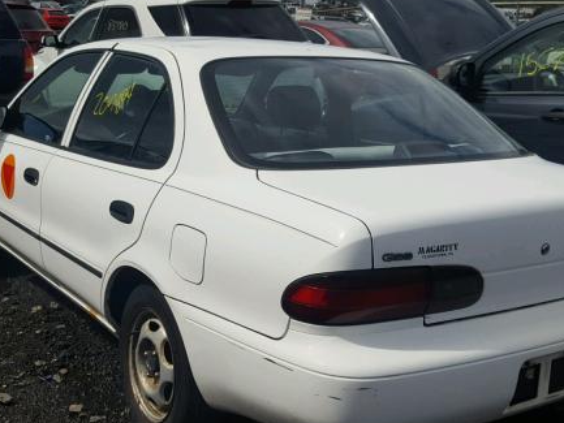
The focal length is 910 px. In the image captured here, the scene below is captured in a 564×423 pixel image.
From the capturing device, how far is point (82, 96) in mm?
4179

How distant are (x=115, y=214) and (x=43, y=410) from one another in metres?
0.90

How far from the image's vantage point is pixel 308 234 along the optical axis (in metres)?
2.65

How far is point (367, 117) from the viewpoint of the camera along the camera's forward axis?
139 inches

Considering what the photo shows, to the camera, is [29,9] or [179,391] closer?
[179,391]

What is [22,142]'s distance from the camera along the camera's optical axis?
4559 millimetres

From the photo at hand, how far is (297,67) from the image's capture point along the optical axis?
146 inches

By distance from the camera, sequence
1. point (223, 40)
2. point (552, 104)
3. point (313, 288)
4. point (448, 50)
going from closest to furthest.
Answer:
point (313, 288), point (223, 40), point (552, 104), point (448, 50)

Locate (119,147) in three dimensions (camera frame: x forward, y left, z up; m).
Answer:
(3.77, 0.67, 0.26)

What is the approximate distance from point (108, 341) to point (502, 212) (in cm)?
238

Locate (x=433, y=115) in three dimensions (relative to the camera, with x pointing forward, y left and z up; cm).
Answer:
(371, -62, 39)

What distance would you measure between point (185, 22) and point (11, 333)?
4145 millimetres

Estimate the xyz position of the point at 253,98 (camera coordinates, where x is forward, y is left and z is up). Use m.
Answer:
(3.47, 0.11, 0.43)

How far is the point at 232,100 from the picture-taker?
343 centimetres

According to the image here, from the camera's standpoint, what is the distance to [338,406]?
2.54 m

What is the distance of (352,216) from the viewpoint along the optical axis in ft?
8.64

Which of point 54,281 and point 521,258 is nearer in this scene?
point 521,258

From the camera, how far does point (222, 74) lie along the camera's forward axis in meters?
3.54

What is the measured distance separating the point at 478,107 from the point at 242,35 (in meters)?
3.03

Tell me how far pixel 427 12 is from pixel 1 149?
13.7 feet

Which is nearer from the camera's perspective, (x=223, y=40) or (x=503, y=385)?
(x=503, y=385)

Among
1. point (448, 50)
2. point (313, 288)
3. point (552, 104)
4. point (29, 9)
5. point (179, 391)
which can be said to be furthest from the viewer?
point (29, 9)

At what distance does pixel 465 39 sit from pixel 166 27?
263 cm
